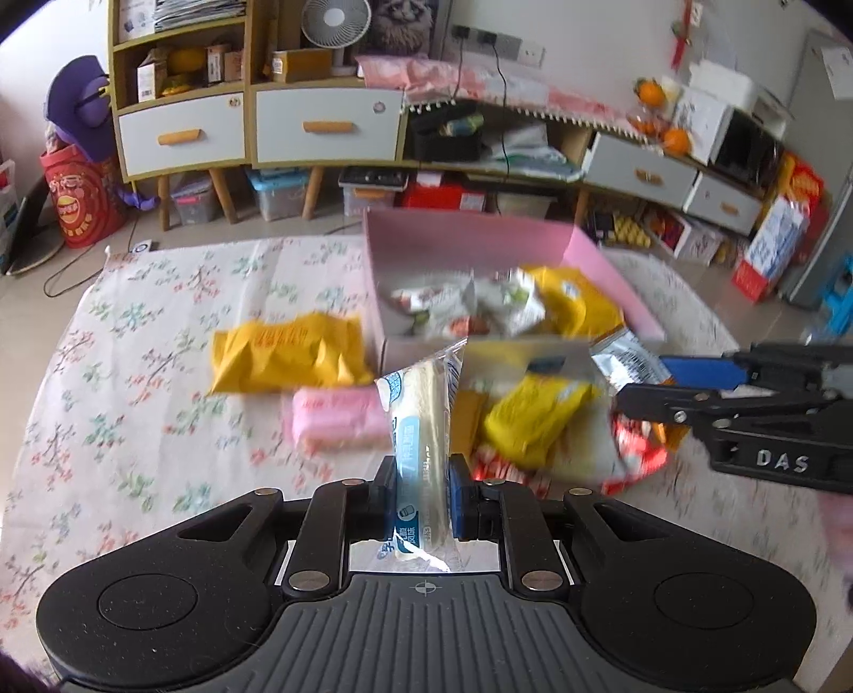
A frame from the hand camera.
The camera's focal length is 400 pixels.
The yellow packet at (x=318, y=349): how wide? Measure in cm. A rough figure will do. 4 cm.
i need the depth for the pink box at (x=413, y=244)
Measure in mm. 410 mm.
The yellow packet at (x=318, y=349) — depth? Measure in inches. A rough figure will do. 10 in.
